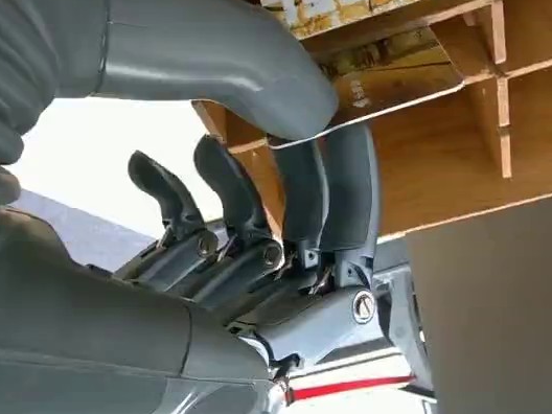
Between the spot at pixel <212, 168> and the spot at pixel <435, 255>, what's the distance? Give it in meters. 0.205
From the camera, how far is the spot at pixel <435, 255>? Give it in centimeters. 31.9
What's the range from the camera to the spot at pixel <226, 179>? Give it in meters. 0.176
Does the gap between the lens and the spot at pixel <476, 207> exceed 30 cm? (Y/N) N
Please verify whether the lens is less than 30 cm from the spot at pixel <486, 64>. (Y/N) Y
